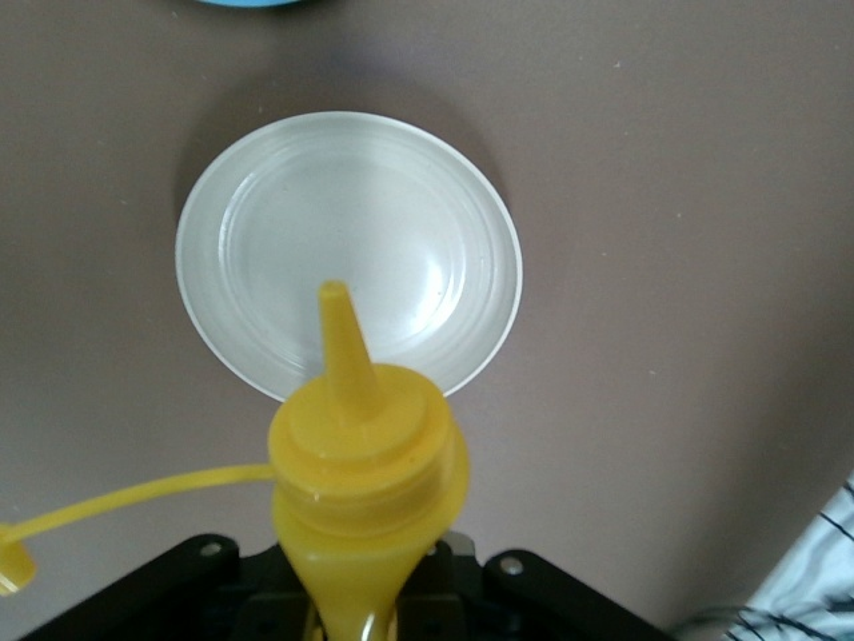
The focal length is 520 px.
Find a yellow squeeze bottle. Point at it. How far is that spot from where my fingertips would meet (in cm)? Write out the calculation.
Where the fingertips would meet: pixel (396, 511), depth ~ 16.4 cm
Yellow squeeze bottle: pixel (368, 460), depth ~ 9.7 cm
Forward = object depth - fingertip depth = 9.7 - 16.4 = -6.7 cm
Right of the fingertips ~ -0.1 cm
Down from the fingertips ~ -3.4 cm
Distance = sqrt(forward**2 + right**2 + down**2) = sqrt((-6.7)**2 + (-0.1)**2 + (-3.4)**2) = 7.5 cm
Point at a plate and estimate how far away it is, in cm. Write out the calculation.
Position in the image: (356, 199)
Edge pixels: (176, 261), (519, 247)
Size in pixels = sqrt((519 - 176)**2 + (261 - 247)**2) = 343 px
Actual size ~ 19.6 cm
Depth = focal length * actual size / size in pixels = 520 * 19.6 / 343 = 29.7 cm
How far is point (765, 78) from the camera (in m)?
0.276
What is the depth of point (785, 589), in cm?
52.0
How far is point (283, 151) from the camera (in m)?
0.271
